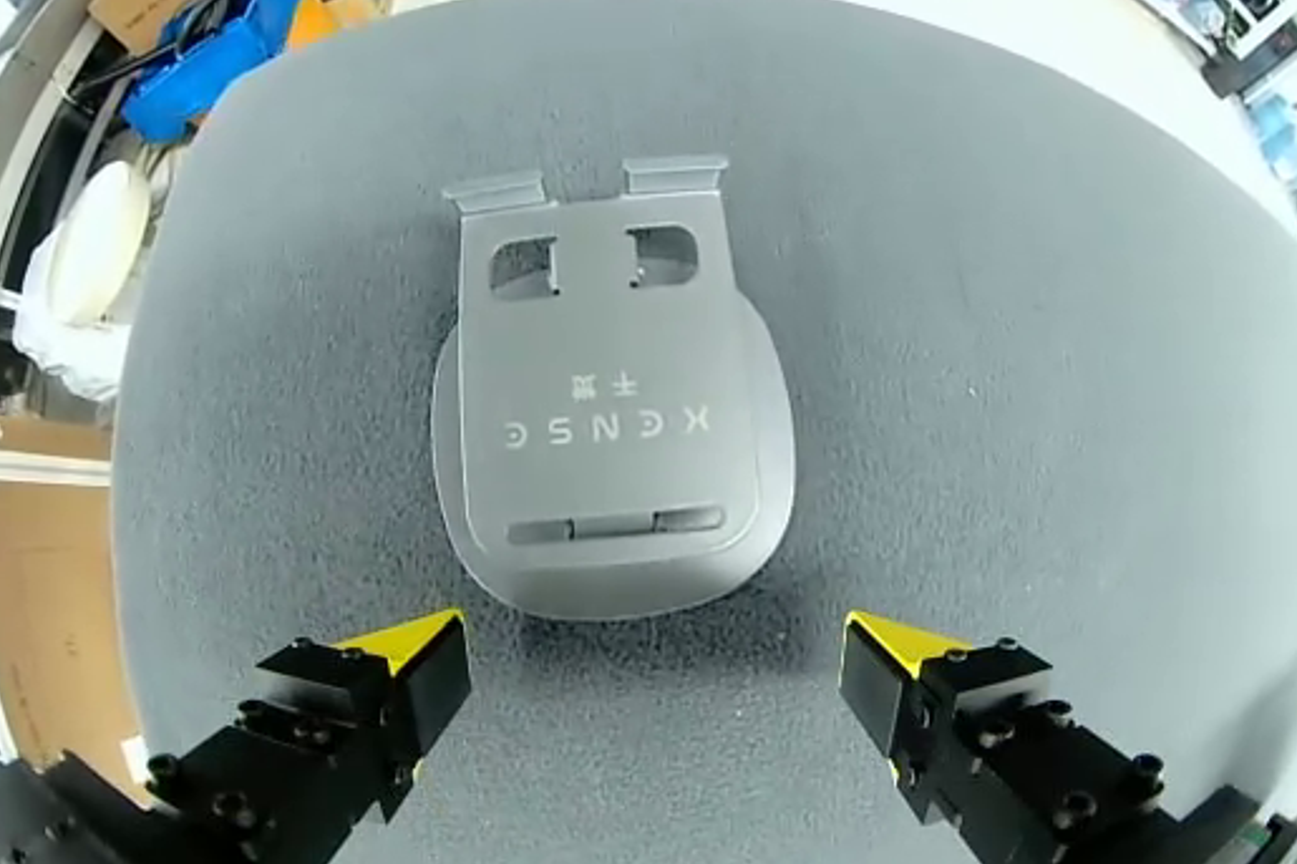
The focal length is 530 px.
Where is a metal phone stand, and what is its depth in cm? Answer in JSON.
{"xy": [600, 434], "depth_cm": 10.3}
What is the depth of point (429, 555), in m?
0.116
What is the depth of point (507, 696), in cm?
11.3
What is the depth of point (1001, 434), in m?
0.122
